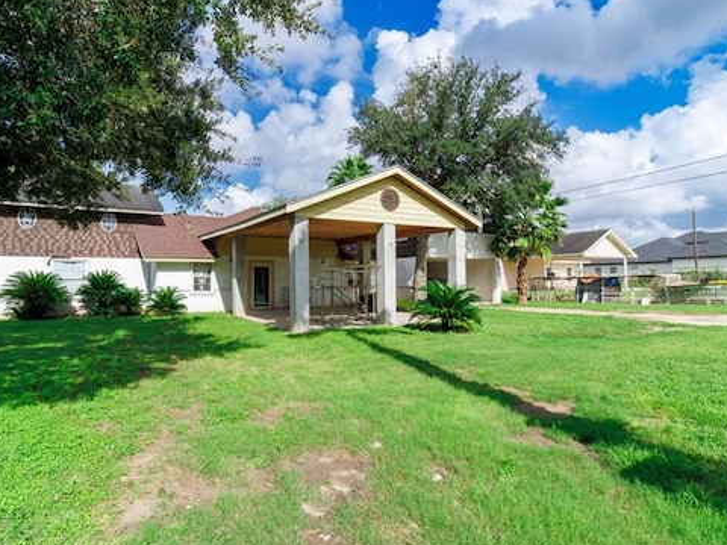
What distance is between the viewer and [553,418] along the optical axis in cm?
476

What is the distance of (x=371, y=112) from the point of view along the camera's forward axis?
2189cm

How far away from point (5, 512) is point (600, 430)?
189 inches

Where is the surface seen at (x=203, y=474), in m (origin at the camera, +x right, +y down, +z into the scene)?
(-1.27, 1.60, 3.45)

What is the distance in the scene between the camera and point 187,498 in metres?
3.09

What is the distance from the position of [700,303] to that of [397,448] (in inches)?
924

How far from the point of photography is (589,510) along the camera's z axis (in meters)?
2.95

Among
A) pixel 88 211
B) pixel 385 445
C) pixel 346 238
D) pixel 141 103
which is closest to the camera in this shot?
pixel 385 445

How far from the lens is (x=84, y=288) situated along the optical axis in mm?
16609

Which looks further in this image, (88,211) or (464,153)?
(464,153)

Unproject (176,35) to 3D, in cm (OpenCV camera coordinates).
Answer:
(-247, -312, 569)

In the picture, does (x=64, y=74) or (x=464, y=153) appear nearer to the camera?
(x=64, y=74)

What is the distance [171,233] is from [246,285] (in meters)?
4.25

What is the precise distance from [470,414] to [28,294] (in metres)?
16.7

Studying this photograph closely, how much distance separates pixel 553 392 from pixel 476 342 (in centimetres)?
394

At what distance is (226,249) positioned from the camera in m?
19.2

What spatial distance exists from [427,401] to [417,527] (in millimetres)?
2570

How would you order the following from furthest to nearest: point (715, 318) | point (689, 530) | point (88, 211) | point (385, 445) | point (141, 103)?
1. point (715, 318)
2. point (88, 211)
3. point (141, 103)
4. point (385, 445)
5. point (689, 530)

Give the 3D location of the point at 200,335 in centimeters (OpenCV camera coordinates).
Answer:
(-421, 162, 1120)

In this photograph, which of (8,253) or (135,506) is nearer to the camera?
(135,506)

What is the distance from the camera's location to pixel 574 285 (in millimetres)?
27660

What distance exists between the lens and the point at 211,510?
9.54 feet

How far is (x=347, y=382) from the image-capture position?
21.0ft
